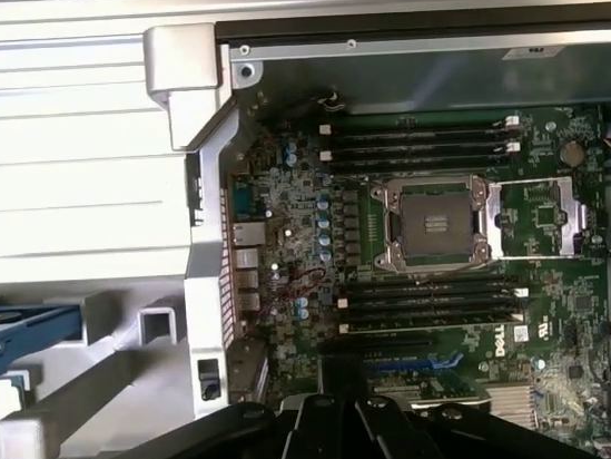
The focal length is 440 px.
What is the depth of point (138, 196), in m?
0.376
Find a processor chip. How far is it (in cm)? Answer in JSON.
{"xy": [435, 221], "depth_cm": 35.6}
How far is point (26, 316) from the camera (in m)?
0.312
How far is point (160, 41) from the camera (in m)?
0.204
